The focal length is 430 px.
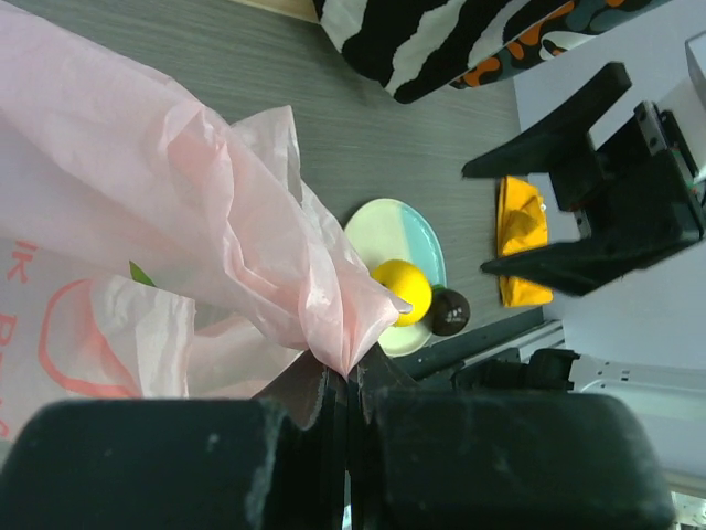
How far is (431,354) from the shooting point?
25.08 inches

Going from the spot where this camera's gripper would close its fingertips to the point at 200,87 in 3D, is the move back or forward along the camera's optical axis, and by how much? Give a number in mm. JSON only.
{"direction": "forward", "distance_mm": 282}

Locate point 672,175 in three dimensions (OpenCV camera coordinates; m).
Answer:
(0.183, -0.053, 0.246)

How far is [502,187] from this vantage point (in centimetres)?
79.6

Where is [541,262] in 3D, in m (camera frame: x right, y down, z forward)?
(0.123, -0.003, 0.284)

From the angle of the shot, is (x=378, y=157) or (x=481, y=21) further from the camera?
(x=378, y=157)

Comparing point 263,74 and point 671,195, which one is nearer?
point 671,195

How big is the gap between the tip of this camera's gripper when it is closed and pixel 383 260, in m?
0.424

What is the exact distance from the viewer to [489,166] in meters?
0.326

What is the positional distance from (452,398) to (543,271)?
0.926ft

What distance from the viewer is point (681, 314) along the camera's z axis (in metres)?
0.766

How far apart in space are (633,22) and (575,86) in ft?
0.431

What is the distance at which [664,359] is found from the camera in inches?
31.37

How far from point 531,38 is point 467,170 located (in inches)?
8.39

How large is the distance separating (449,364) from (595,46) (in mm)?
670

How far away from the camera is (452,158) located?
0.718 m

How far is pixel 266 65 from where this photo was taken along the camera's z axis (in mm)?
486

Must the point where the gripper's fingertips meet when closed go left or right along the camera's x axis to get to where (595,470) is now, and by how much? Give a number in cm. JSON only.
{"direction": "right", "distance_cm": 2.0}

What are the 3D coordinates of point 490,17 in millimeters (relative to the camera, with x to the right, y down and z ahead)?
(129, -237, 406)

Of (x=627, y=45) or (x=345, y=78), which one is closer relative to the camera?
(x=345, y=78)

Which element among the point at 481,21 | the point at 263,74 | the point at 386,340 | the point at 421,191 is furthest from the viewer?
the point at 421,191

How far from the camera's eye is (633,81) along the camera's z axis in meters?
0.780

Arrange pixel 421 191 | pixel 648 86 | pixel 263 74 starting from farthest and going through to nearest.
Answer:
pixel 648 86 > pixel 421 191 > pixel 263 74

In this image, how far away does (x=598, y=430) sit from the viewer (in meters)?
0.032

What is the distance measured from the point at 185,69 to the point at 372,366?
0.427 meters

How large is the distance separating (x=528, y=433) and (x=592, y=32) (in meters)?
0.491

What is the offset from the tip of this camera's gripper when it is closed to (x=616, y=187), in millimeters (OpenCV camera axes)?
(177, -71, 135)
